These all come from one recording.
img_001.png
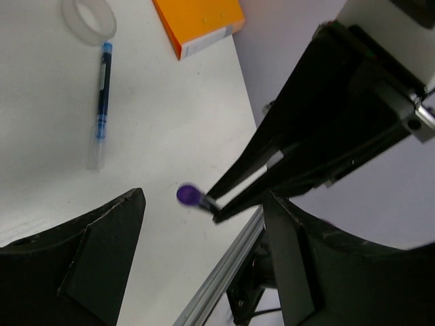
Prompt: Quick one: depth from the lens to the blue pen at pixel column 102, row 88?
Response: Roughly 28.2 centimeters

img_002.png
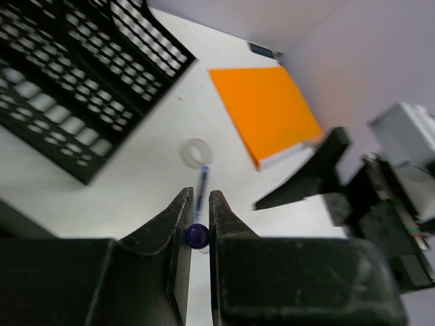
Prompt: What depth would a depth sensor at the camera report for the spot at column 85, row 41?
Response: Roughly 42.3 centimeters

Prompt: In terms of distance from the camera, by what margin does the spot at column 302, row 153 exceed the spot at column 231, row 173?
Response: Roughly 17.0 centimeters

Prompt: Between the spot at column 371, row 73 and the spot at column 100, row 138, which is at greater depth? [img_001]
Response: The spot at column 100, row 138

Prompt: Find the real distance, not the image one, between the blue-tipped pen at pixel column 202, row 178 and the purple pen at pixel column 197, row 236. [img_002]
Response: Roughly 36.8 centimeters

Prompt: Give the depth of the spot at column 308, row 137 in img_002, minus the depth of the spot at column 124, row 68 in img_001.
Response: 39.4 centimeters

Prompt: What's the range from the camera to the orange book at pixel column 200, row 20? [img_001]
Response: Roughly 45.6 centimeters

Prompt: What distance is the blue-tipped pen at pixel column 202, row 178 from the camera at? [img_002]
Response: Roughly 47.2 centimeters

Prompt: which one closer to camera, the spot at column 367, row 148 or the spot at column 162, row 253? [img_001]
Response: The spot at column 367, row 148

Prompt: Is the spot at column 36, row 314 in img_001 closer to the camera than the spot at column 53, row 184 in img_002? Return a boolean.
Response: True

